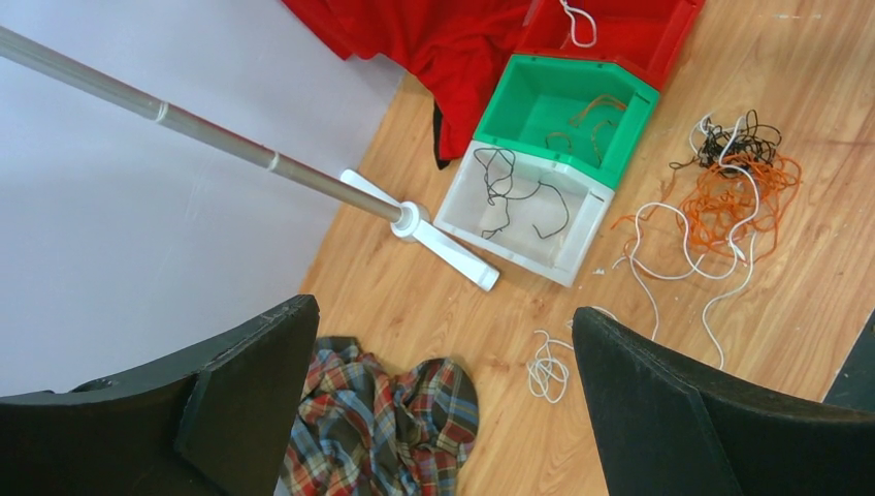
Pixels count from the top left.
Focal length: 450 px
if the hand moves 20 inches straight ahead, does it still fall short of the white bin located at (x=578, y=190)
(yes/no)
No.
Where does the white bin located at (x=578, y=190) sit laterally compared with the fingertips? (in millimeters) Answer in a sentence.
To line the gripper up with the white bin located at (x=578, y=190), it needs to move 150 millimeters to the right.
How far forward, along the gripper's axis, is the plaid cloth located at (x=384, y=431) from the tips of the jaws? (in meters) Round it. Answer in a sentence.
The gripper's remaining advance to be level with the plaid cloth located at (x=384, y=431) is 0.10 meters.
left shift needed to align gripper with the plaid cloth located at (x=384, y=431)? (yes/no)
Yes.
